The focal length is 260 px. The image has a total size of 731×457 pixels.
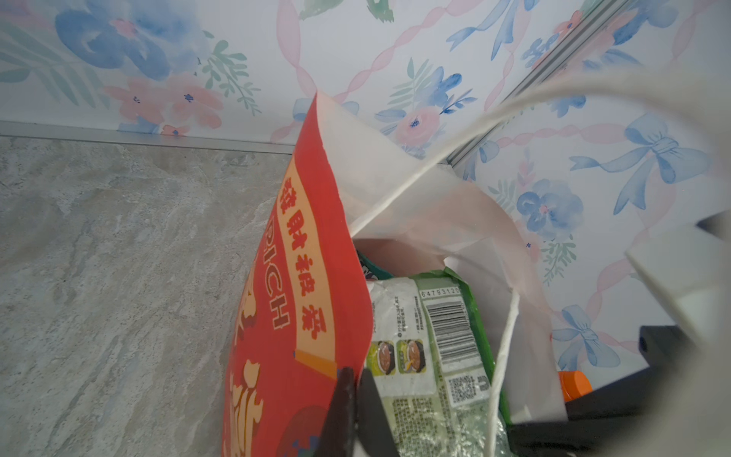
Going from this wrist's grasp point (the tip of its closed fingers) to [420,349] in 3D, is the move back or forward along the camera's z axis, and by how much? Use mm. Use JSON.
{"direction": "forward", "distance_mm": 53}

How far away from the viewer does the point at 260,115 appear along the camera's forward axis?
1.569ft

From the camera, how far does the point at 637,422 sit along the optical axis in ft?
0.370

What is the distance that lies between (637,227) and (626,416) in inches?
25.35

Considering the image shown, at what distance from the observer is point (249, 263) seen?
0.392 metres

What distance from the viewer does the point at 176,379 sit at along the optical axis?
0.969 feet

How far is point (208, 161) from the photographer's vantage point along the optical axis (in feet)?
1.423

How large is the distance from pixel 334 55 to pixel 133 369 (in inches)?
19.59

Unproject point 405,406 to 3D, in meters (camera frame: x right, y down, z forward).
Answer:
(0.024, 0.085, 0.135)

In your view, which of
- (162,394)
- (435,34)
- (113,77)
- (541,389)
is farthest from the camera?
(435,34)

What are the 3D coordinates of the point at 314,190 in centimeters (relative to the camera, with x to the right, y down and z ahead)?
(-1.9, -1.7, 10.7)

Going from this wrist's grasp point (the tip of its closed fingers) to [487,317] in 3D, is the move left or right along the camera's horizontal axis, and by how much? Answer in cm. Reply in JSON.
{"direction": "right", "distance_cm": 8.7}

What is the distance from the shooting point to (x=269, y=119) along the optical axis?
1.613 feet

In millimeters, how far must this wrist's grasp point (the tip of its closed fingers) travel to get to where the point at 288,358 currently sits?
41

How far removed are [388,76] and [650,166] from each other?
1.843ft

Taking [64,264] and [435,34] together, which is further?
[435,34]

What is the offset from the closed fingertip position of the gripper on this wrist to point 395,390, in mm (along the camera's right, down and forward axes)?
(20, 28, 44)

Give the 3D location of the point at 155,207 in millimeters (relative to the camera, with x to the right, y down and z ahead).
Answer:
(-290, -35, 364)

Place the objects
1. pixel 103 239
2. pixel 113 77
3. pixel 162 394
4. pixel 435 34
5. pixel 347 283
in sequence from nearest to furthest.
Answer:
1. pixel 347 283
2. pixel 162 394
3. pixel 103 239
4. pixel 113 77
5. pixel 435 34

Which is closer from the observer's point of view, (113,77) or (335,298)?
(335,298)

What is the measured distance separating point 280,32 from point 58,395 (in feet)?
1.570

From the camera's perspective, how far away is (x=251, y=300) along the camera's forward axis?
6.12 inches

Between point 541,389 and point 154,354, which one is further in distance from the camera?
point 154,354

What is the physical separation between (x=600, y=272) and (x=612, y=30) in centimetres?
49.5

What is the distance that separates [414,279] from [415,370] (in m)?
0.051

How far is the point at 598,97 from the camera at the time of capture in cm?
57.6

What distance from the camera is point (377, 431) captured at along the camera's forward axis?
6.4 cm
